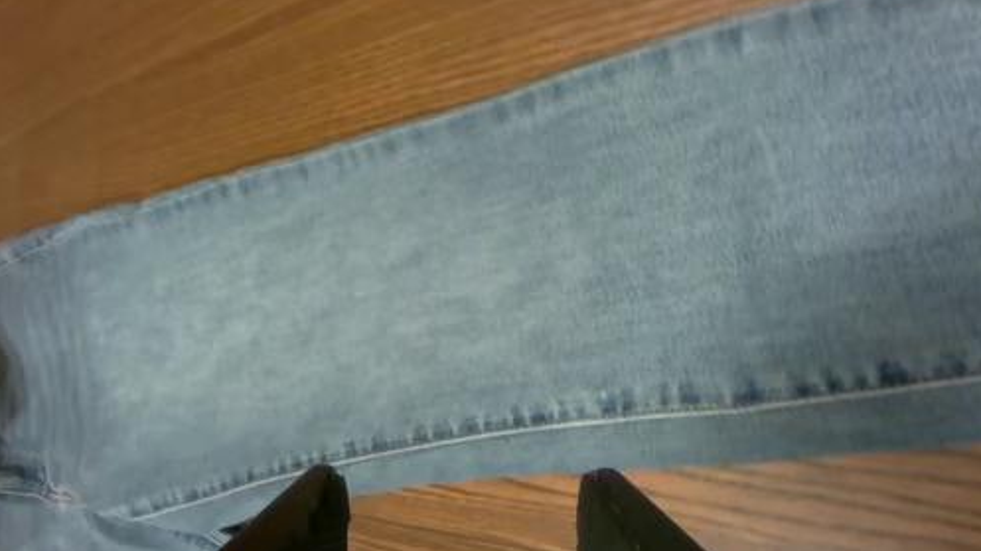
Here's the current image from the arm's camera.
Prompt: Tell me whether the denim at (x=723, y=255) is left or right of the end effector.
Response: right

Prompt: If the gripper moves 70 mm in the direction it points, is it still short of the denim at (x=723, y=255), or not?
Response: yes

